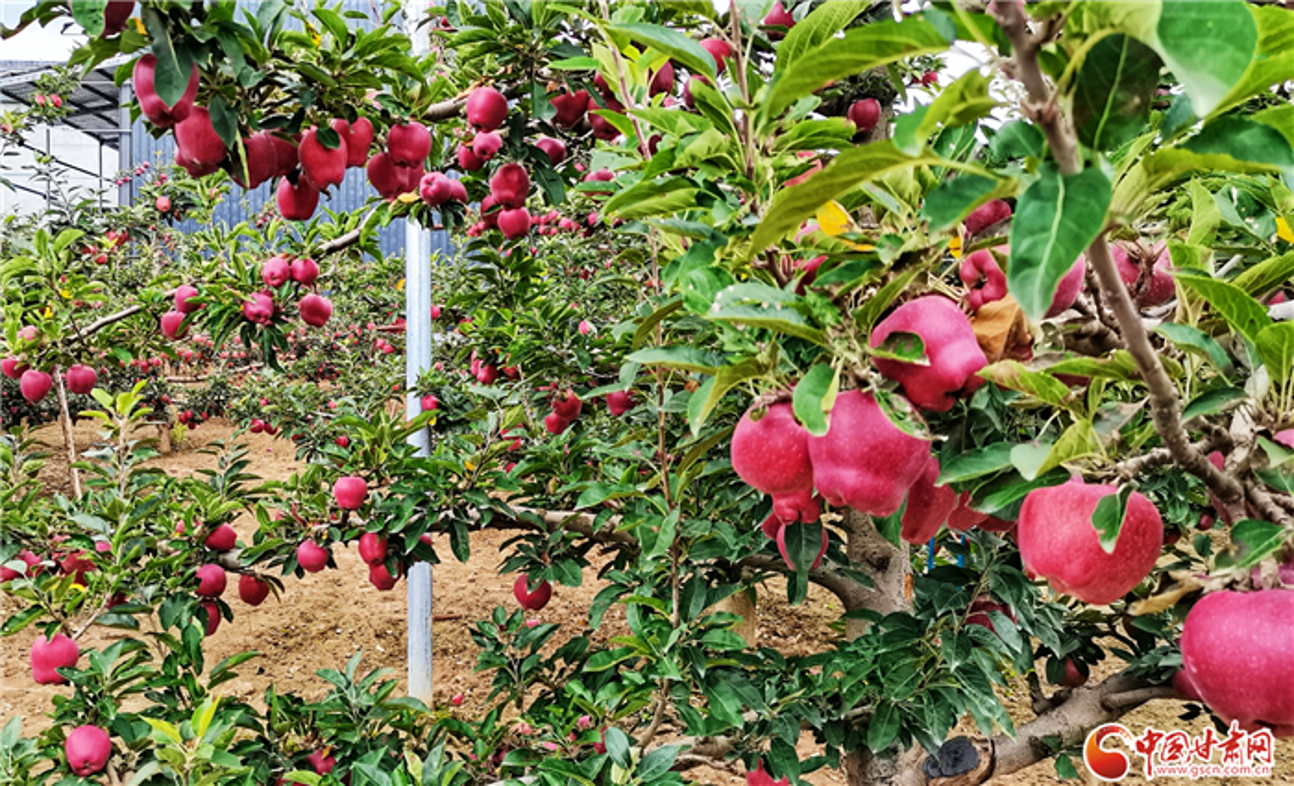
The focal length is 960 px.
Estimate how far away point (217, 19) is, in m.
0.80
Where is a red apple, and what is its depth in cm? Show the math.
Position in the image: (1080, 542)
Opposite edges: (1019, 524), (1156, 559)
Apparent span = sqrt((1156 - 1019)**2 + (559 - 524)**2) = 141 px
Actual span ~ 8.4 cm
Depth = focal length * actual span / apparent span = 960 * 8.4 / 141 = 57.2 cm
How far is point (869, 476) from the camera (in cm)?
58.8
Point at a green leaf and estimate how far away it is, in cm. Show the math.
Position in the image: (851, 58)
Opposite edges: (764, 104), (934, 26)
Apparent span = sqrt((934 - 764)**2 + (104 - 26)**2) = 187 px
Actual span ~ 8.6 cm
Depth = focal length * actual span / apparent span = 960 * 8.6 / 187 = 44.1 cm
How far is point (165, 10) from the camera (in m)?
0.76
